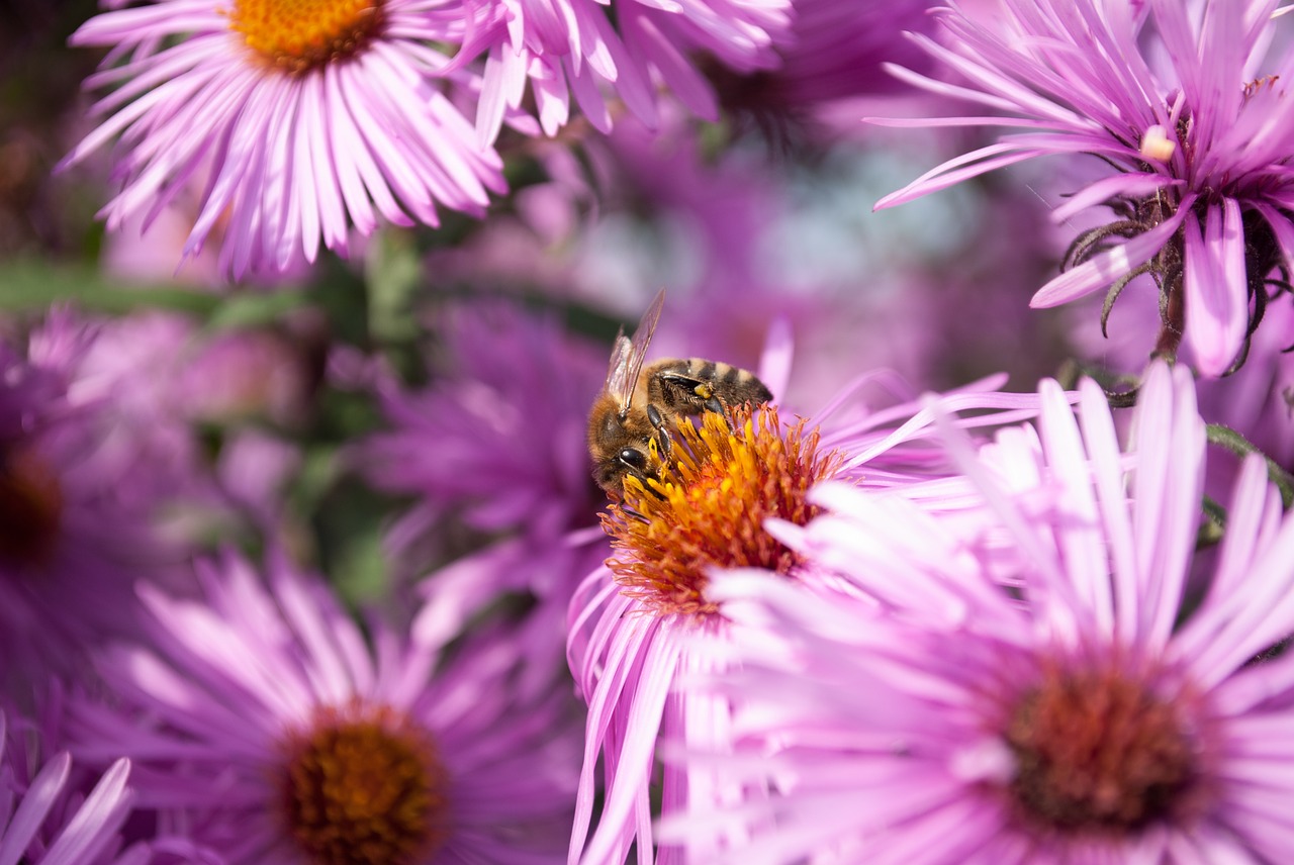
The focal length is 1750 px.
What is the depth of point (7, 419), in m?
0.13
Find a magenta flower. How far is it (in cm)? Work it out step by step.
Location: (675, 574)
Edges: (571, 857), (865, 376)
Size in the image = sqrt((865 - 571)^2 + (857 - 376)^2) = 564 px
Actual size ≈ 3.4 cm
Distance = focal length * actual size / size in the image = 1750 * 3.4 / 564 = 10.5 cm
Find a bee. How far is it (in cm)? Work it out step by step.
Location: (656, 403)
Edges: (591, 456), (719, 362)
Size in the image = sqrt((719 - 591)^2 + (456 - 362)^2) = 159 px
Actual size ≈ 1.1 cm
Distance = focal length * actual size / size in the image = 1750 * 1.1 / 159 = 12.1 cm
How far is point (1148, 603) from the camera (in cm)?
8.8
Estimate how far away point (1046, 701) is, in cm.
8.6
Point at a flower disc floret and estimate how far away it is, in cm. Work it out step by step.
Location: (715, 507)
Edges: (622, 584), (816, 429)
Size in the image = sqrt((816 - 622)^2 + (584 - 429)^2) = 248 px
Actual size ≈ 1.5 cm
Distance = focal length * actual size / size in the image = 1750 * 1.5 / 248 = 10.6 cm
